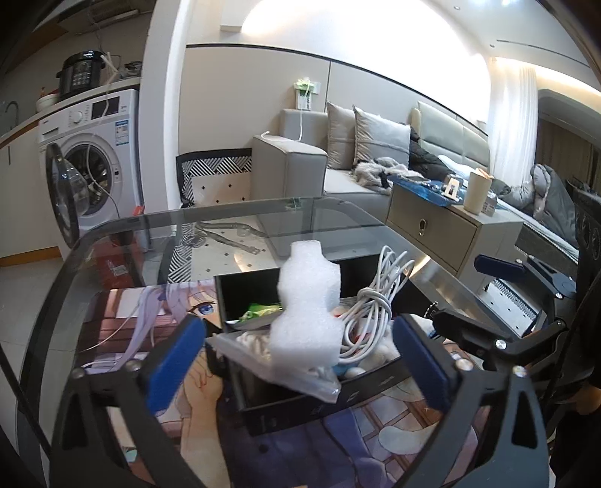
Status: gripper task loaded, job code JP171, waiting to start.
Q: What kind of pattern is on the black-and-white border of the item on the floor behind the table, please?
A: A zigzag, chevron-like pattern
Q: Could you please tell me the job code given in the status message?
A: JP171
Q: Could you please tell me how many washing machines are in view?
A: One washing machine
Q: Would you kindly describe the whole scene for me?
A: A glass-topped table stands in a bright living space, with an open box of cables and white foam on it and colourful anime-style artwork visible on the table. Behind it are a light sofa with cushions, a drawer unit and a bed area, while a front-loading washing machine stands on the left. Dark gripper fingers with blue pads reach in from the bottom of the view.
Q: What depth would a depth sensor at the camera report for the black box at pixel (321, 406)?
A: 5.1 inches.
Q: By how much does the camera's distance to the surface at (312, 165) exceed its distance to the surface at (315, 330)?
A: 31.1 inches.
